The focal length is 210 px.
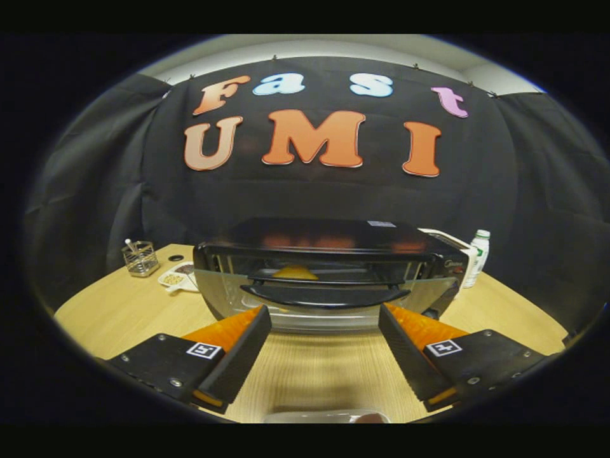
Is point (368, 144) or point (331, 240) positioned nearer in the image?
point (331, 240)

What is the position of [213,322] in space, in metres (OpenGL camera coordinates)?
(-0.176, -0.196, -0.316)

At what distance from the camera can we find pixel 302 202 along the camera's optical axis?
0.802 meters

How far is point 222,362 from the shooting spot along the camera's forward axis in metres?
0.066

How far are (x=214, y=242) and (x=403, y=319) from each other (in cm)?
22.7

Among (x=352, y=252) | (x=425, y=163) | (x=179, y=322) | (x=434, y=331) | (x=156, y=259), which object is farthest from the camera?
(x=425, y=163)

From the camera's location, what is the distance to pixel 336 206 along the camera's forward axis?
0.789 metres

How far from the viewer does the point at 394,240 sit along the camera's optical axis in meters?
0.273

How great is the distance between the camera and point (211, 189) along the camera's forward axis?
2.744ft

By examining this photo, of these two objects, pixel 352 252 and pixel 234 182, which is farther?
pixel 234 182

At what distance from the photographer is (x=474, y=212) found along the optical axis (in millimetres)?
679

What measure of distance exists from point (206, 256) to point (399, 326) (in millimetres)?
217

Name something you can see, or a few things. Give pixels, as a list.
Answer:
- toaster oven (326, 273)

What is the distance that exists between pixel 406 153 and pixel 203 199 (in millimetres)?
907

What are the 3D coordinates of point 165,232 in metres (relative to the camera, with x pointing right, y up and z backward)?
(-0.749, -0.016, -0.902)

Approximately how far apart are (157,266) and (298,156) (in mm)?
684

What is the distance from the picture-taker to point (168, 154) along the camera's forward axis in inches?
31.75

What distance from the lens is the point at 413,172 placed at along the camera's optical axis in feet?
2.351
